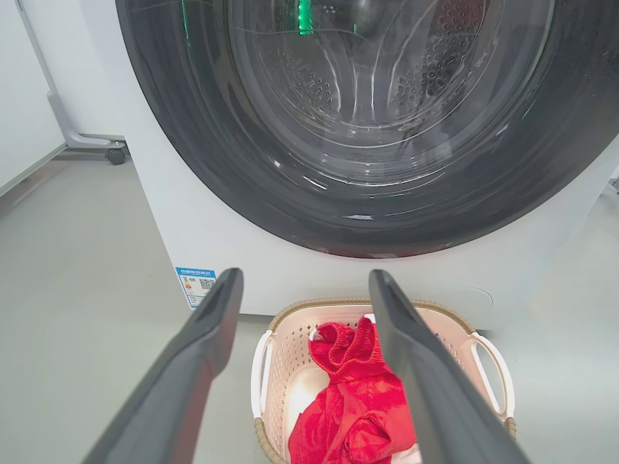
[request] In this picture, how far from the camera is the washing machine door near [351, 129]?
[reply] 14.6 inches
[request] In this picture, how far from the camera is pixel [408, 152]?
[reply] 14.6 inches
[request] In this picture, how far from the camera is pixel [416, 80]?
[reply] 13.1 inches
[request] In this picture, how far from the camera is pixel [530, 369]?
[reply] 20.1 inches
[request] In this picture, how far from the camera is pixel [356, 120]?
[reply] 14.4 inches
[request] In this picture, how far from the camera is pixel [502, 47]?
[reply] 11.5 inches
